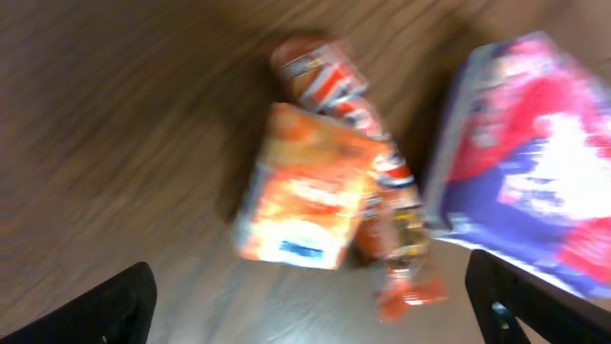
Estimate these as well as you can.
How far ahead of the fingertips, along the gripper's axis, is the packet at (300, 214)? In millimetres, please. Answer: 57 mm in the pointing direction.
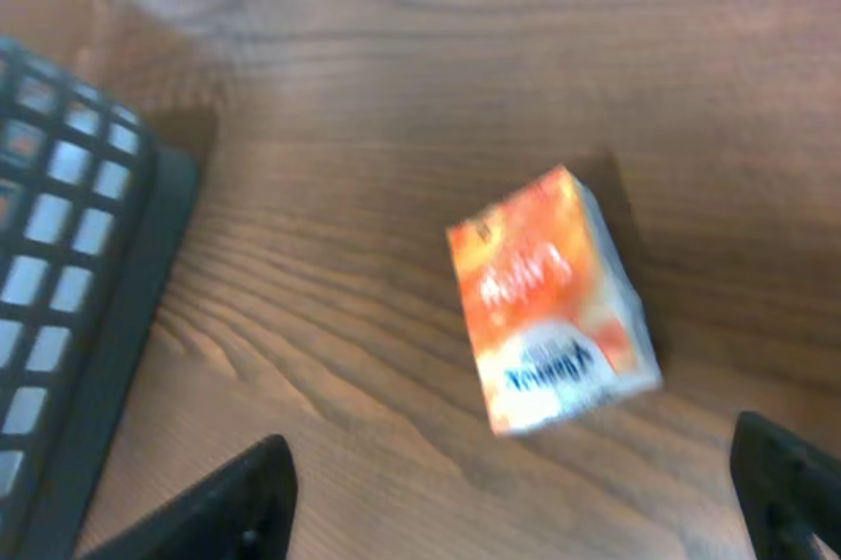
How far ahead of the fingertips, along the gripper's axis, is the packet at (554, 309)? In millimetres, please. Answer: 66 mm in the pointing direction.
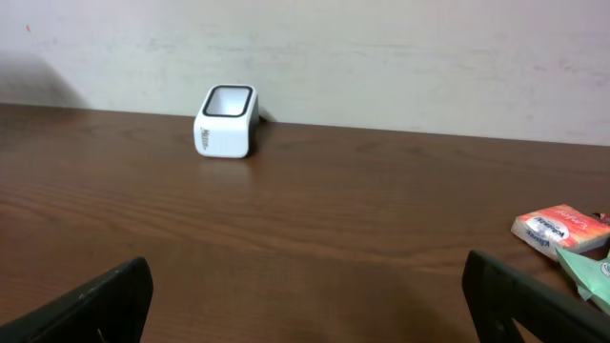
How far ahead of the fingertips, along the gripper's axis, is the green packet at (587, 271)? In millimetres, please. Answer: 158 mm in the pointing direction.
